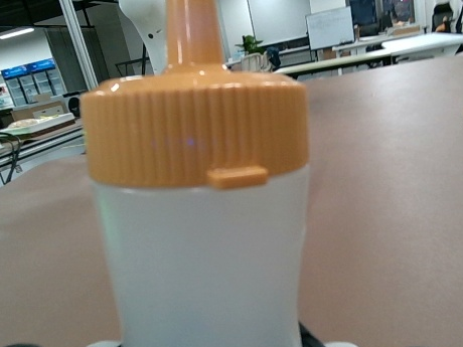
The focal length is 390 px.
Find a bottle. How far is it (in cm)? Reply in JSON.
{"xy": [198, 152], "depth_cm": 8.3}
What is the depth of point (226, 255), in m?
0.089
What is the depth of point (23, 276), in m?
0.391
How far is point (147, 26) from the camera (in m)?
1.037
